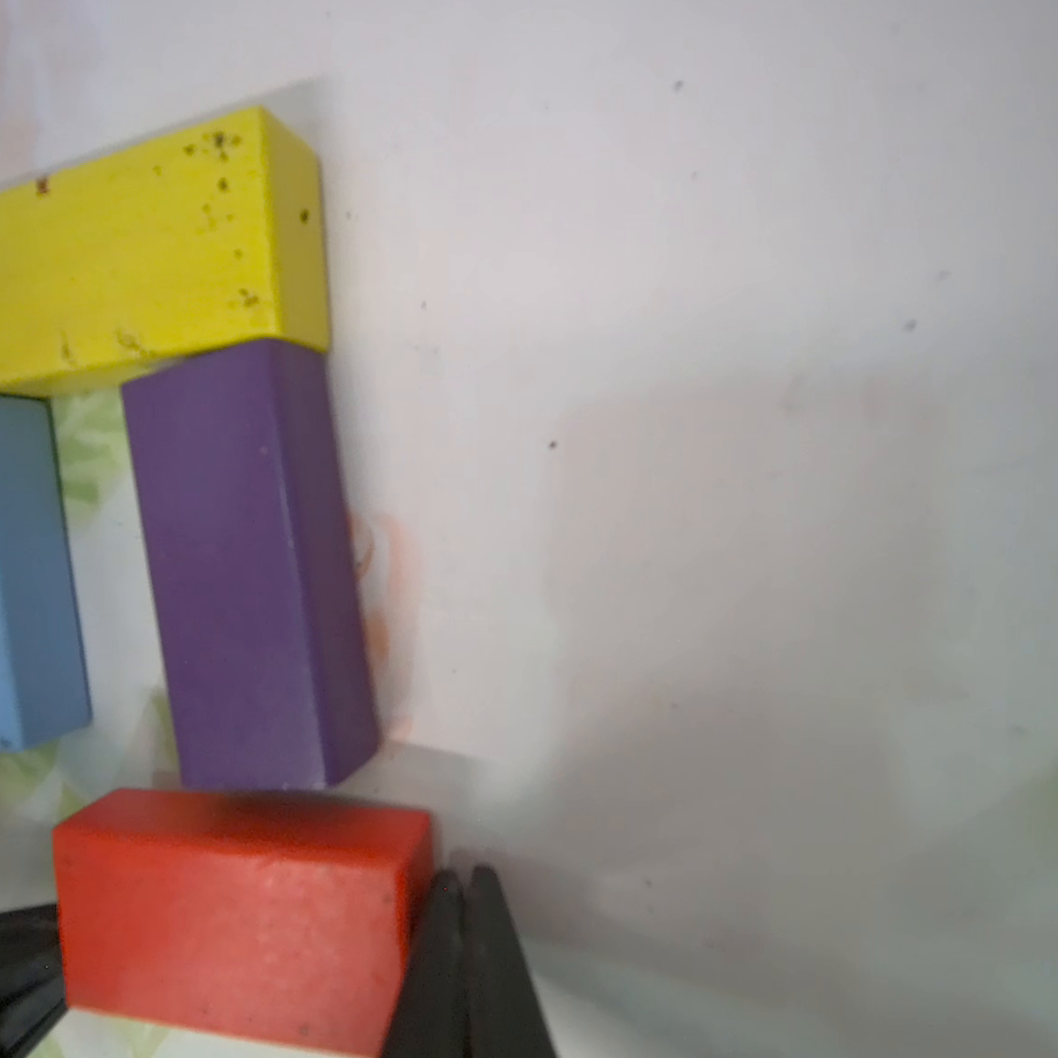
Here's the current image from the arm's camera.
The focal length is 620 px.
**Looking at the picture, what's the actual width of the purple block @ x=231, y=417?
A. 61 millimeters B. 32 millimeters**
B

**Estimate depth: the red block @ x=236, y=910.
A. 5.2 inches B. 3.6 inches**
B

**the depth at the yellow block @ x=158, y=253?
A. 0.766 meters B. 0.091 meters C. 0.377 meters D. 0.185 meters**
B

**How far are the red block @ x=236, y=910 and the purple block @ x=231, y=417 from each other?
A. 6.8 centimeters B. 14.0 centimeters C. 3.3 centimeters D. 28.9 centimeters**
A

